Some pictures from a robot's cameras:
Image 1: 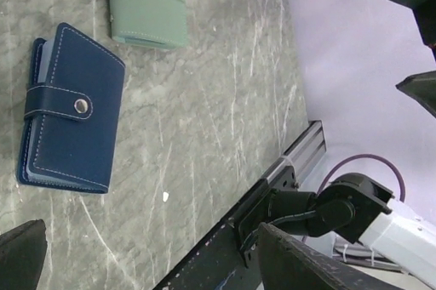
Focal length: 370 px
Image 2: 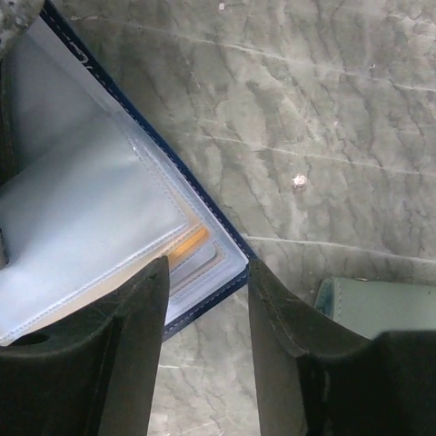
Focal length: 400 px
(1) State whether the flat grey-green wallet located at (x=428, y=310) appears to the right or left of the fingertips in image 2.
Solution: right
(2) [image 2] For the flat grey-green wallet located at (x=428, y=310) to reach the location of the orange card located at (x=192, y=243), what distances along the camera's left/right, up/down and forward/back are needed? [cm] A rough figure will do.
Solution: left 10, up 3, back 2
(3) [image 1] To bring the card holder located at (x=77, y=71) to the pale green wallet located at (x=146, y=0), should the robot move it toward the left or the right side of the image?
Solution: right
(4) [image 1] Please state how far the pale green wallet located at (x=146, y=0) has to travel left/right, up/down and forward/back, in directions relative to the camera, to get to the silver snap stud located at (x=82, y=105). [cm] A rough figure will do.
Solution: left 4, down 10, back 6
